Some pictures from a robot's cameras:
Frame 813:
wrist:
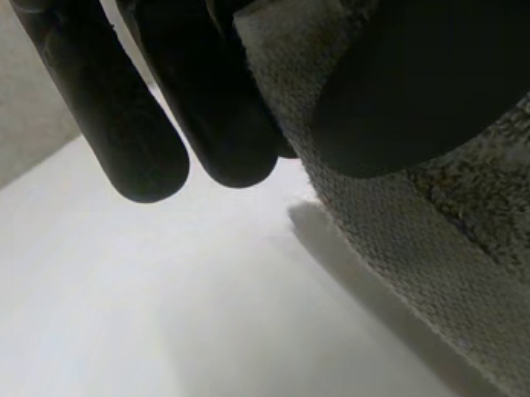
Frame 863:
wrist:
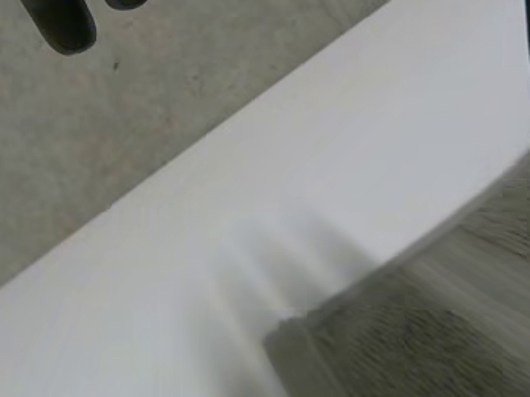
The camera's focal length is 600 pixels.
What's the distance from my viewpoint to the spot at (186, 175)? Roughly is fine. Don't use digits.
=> Five hundred forty-six millimetres
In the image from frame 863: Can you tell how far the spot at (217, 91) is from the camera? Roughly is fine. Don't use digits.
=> Five hundred seventy-nine millimetres
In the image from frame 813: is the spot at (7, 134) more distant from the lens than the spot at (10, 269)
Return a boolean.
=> True
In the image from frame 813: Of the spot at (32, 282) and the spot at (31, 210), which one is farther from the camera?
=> The spot at (31, 210)
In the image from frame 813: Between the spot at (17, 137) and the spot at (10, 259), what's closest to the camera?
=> The spot at (10, 259)
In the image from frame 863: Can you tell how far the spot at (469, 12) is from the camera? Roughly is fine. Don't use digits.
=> Five hundred two millimetres
